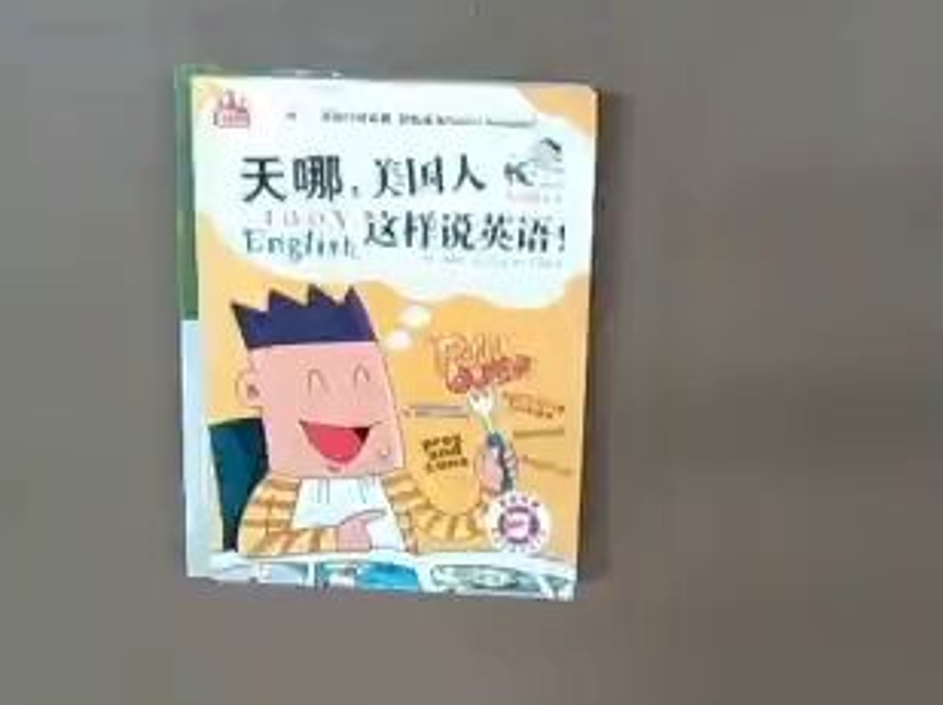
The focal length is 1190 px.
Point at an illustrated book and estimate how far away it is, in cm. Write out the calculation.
Pixel: (392, 358)
Edge pixels: (373, 588), (389, 84)
Apparent size = √((389 − 373)² + (588 − 84)²) = 504 px
Actual size ≈ 23.3 cm
Distance from the camera = focal length × actual size ÷ apparent size = 1190 × 23.3 ÷ 504 = 55.0 cm
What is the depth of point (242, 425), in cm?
54.7
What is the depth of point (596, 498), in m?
0.58
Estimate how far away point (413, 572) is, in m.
0.56
